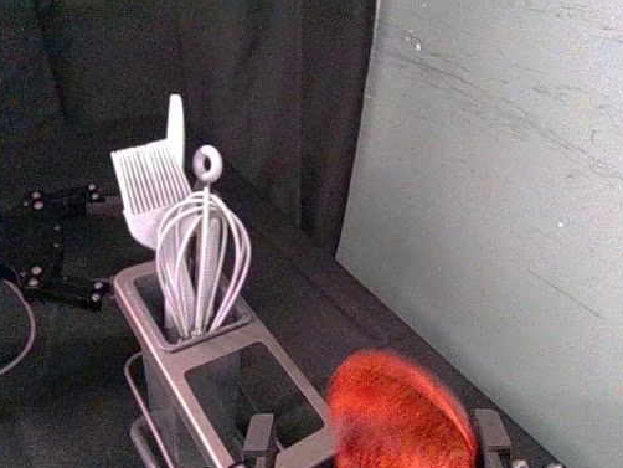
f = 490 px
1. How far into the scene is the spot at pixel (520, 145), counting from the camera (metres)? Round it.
0.68 m
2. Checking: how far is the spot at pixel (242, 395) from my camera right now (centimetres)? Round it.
24 cm
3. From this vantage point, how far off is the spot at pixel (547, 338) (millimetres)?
723 mm
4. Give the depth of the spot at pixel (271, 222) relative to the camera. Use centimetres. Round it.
65 cm
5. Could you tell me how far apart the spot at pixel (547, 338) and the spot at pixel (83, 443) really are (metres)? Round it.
0.64 m
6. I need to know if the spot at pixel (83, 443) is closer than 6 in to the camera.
no
